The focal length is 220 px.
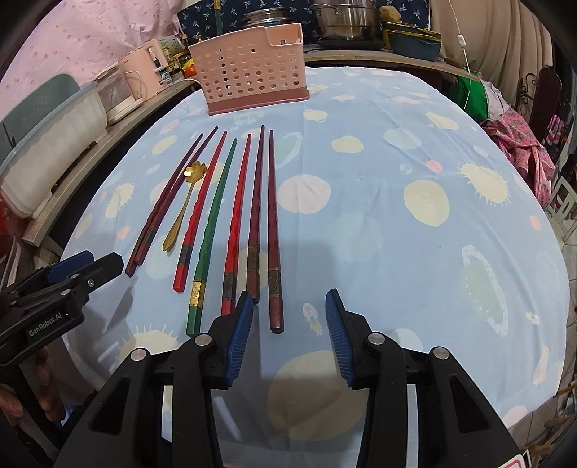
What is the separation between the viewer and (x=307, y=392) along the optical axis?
9.8 cm

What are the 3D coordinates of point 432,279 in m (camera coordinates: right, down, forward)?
(0.092, 0.024, 0.122)

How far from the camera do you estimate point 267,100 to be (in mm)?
323

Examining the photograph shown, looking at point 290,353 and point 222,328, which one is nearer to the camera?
point 222,328

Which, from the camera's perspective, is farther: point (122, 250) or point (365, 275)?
point (122, 250)

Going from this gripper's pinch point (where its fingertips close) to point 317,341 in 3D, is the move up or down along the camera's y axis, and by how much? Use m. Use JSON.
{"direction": "down", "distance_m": 0.019}

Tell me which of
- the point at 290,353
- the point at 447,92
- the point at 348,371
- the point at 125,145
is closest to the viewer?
the point at 348,371

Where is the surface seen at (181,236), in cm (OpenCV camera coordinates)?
(-9.5, -0.5, 18.0)

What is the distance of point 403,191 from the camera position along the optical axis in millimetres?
168

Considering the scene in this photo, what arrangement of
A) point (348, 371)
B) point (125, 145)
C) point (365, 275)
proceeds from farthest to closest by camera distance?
point (125, 145) → point (365, 275) → point (348, 371)

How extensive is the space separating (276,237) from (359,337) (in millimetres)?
98

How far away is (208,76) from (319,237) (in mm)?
346

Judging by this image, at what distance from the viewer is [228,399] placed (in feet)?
0.327

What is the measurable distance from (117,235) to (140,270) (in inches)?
3.24

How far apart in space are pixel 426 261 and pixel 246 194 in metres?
0.157

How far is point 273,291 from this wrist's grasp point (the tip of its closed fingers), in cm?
1.4

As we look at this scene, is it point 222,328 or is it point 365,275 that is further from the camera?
point 365,275

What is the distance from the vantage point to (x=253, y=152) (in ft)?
0.777

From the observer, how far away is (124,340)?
0.416 feet

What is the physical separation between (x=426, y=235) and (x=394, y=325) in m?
0.072

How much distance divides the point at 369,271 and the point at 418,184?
3.99 inches

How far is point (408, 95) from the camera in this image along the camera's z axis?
0.984ft

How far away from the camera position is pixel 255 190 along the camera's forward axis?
19.4 centimetres

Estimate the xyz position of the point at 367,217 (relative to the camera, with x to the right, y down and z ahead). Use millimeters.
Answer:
(58, -19, 159)

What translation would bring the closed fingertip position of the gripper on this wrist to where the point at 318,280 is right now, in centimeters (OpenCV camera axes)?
(1.7, -1.3, 0.8)

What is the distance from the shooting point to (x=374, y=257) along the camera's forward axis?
0.139 metres

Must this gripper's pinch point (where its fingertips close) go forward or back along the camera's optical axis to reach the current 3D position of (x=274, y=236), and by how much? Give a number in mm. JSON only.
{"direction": "forward", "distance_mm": 32}
